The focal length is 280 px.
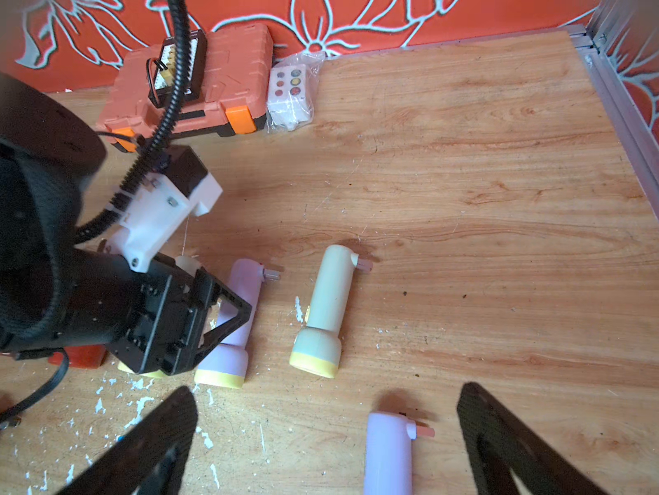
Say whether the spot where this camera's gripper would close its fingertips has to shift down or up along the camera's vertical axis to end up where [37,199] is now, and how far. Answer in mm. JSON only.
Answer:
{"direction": "up", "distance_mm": 66}

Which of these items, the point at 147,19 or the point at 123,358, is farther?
the point at 147,19

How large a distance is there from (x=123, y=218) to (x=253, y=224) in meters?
0.191

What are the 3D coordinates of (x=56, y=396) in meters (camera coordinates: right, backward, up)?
(-0.309, -0.314, -0.157)

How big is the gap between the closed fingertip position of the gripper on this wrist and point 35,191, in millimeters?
135

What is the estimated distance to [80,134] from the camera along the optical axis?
128 millimetres

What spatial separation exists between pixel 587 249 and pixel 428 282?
0.166 meters

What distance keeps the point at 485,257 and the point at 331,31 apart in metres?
0.444

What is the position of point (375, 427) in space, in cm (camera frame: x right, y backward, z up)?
(3.8, -23.0, -13.7)

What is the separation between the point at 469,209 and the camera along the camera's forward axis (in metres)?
0.330

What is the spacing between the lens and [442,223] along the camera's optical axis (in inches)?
12.94

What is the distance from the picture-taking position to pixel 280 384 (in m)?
0.284

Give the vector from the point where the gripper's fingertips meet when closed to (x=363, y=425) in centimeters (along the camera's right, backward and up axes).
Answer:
(3.1, -16.3, -10.4)

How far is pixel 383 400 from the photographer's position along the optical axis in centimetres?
26.5

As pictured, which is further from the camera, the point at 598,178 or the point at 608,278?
the point at 598,178

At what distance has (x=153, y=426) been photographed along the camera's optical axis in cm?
7.7

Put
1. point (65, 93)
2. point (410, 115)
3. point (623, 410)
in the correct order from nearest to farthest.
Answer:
point (623, 410) → point (410, 115) → point (65, 93)

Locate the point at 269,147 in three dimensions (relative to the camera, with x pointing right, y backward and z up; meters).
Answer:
(-0.092, -0.424, 0.144)

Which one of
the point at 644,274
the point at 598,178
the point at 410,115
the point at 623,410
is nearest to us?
the point at 623,410

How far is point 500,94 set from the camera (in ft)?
1.297

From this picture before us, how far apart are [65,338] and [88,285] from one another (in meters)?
0.027

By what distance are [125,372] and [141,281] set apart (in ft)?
0.638

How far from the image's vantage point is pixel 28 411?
31.3cm

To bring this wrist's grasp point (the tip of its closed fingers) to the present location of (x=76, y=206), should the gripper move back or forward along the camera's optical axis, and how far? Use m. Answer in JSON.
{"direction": "forward", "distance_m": 0.019}

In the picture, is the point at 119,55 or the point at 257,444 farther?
the point at 119,55

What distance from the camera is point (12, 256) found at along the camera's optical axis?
0.399ft

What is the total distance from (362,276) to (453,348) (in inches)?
4.41
